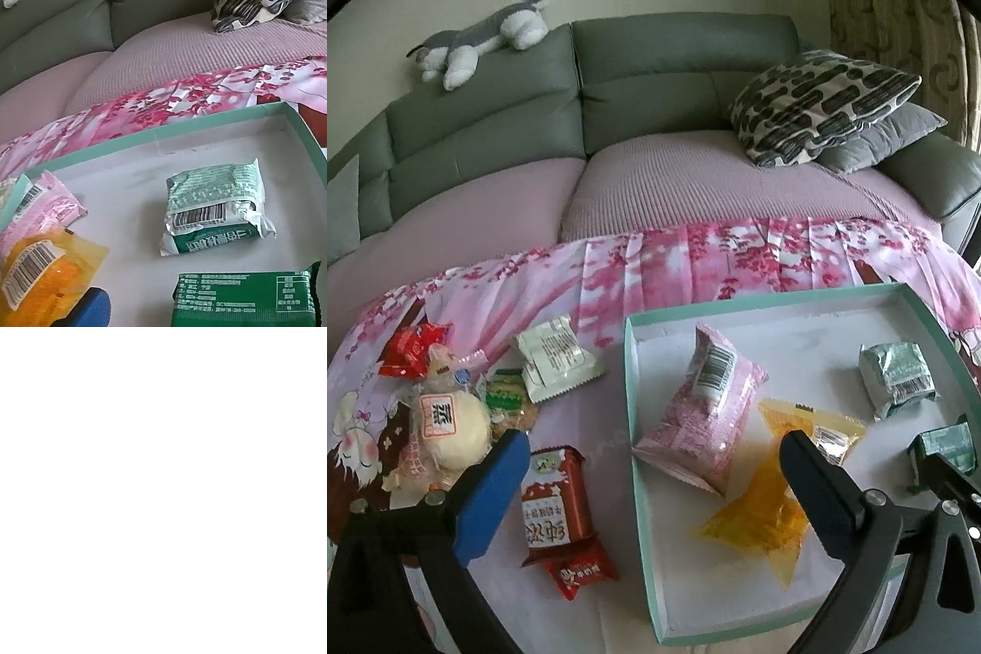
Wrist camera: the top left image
Operator: The point at (319, 211) — depth, in centimetres? Just the number.
Robot: 15.8
Operator: Depth to the orange packet at pixel (37, 275), please. Answer in centimetres. Just the number.
Robot: 14.5
Operator: Based on this photo, what's the distance between the orange packet at pixel (37, 275) and the pale green packet at pixel (212, 207), in centimetres? Just the number.
Robot: 11.5
Operator: What distance separates the dark green packet at pixel (246, 310) from the camera, in centimetres? Just the number.
Robot: 11.1
Operator: Figure out the depth difference between the pink packet at pixel (37, 207) and the closer pale green packet at pixel (212, 207)
Answer in centimetres. Just the number.
Robot: 5.5
Operator: Estimate depth: the shallow teal-rimmed white box at pixel (304, 207). Answer in centimetres. Just the number.
Robot: 16.8
Operator: Compute the depth of the point at (283, 146) in camera coordinates. Answer in centimetres. Just the number.
Robot: 22.0
Operator: What distance separates the shallow teal-rimmed white box at pixel (304, 207) from the dark green packet at pixel (246, 310), in centimetres? Just the number.
Robot: 9.1
